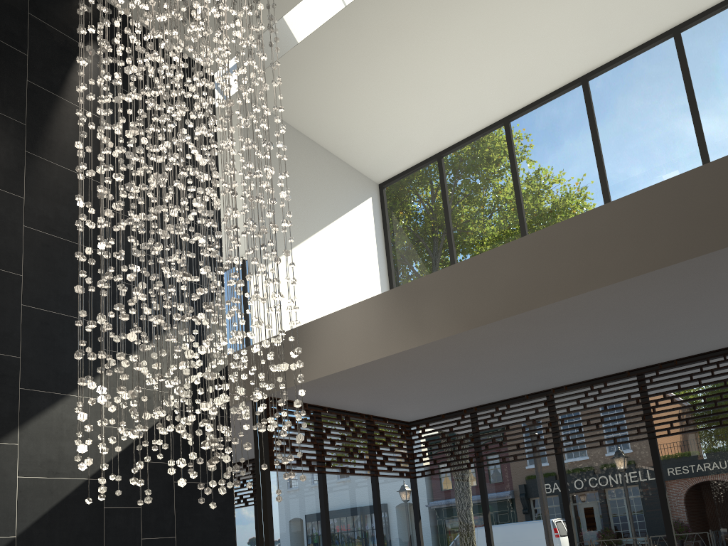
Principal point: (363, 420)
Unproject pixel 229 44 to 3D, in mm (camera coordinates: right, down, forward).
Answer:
(-1202, -3370, 5497)

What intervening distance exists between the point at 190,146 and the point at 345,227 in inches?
128

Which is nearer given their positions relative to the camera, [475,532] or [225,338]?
[225,338]

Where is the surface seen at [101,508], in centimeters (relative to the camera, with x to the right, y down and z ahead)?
(-176, 59, 410)

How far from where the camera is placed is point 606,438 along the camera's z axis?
5696 millimetres

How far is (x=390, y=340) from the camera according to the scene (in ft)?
14.9

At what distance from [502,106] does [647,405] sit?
11.8 feet

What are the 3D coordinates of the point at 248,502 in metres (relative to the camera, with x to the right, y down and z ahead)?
(-0.96, 0.69, 5.11)

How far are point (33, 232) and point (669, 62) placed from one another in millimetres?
5763

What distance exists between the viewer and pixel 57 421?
398cm

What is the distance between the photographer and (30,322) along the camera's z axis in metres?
3.97

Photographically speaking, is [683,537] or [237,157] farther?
[237,157]

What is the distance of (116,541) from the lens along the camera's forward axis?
13.6 ft

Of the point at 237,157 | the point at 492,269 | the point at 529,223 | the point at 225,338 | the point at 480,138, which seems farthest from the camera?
the point at 480,138

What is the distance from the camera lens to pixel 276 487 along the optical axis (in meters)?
5.39

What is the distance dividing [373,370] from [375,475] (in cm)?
177

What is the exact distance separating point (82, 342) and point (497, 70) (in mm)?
5068

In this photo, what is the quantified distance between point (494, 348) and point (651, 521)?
2310 mm

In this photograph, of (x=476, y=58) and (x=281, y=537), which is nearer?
(x=281, y=537)

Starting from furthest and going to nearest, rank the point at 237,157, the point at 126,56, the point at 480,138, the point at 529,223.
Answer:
the point at 480,138 → the point at 529,223 → the point at 237,157 → the point at 126,56

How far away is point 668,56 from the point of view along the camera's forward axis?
579 centimetres

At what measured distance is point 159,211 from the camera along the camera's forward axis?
10.2 feet

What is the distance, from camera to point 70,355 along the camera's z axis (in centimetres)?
414
